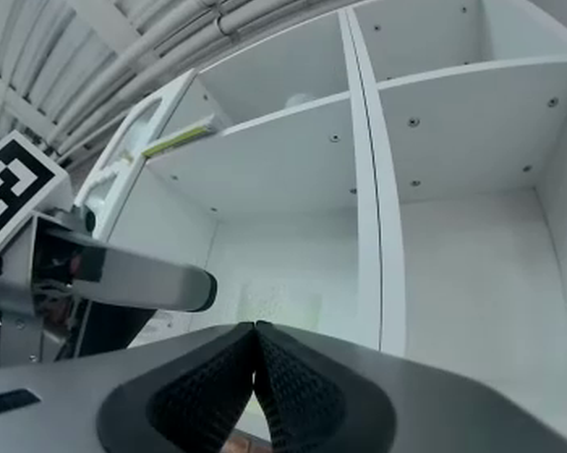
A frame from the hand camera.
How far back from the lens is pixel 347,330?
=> 38.2 centimeters
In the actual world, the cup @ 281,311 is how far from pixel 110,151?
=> 59.1 centimeters
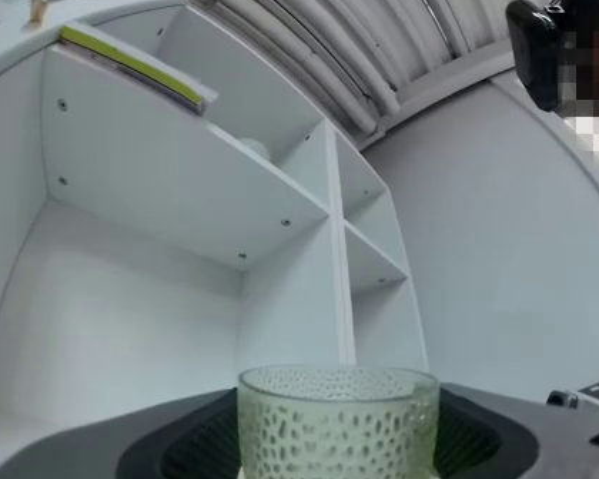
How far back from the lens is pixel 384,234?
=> 57.9 centimeters
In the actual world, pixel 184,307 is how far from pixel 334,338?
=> 27.1 centimeters
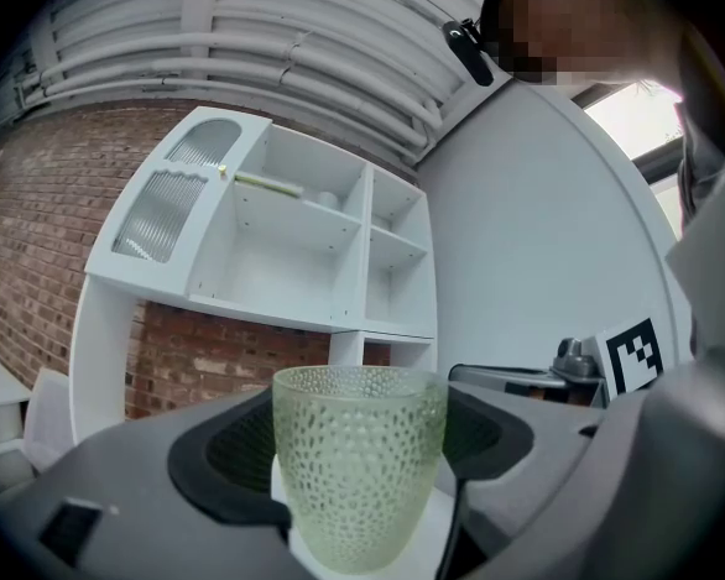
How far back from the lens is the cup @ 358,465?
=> 5.9 centimeters
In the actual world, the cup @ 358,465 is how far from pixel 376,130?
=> 154.3 centimeters
